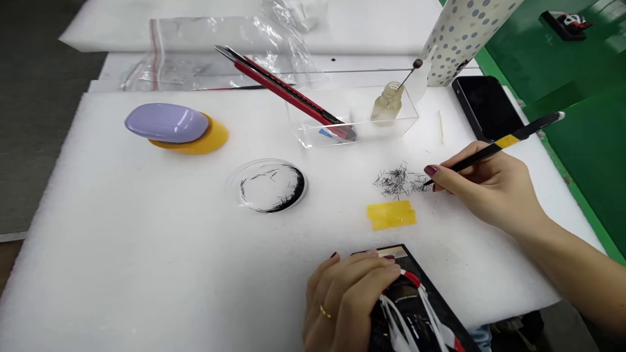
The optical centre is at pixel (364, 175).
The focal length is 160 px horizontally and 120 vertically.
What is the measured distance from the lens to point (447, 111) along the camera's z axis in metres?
0.224

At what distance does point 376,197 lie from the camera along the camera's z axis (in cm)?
17.8

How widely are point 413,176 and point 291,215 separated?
0.150 meters

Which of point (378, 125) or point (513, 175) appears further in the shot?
point (378, 125)

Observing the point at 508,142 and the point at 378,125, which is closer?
the point at 508,142

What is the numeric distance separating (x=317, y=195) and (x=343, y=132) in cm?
10.0

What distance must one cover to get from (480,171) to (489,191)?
0.035m

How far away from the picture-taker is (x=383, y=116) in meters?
0.159

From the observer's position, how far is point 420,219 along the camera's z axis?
0.177m

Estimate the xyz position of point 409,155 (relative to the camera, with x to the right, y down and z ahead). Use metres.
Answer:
(0.058, -0.035, 0.200)

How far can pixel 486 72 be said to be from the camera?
0.289 meters

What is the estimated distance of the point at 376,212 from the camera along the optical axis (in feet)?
0.569

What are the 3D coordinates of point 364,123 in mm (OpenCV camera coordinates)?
(0, -81, 180)

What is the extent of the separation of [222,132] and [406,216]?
254 mm

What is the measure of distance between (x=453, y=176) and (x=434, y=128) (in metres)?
0.115

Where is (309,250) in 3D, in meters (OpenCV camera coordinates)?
(-0.054, 0.100, 0.156)

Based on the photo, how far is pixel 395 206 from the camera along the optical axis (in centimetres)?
17.8

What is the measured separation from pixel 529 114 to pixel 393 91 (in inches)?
10.05

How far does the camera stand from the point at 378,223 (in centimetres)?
17.0

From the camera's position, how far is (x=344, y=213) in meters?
0.170
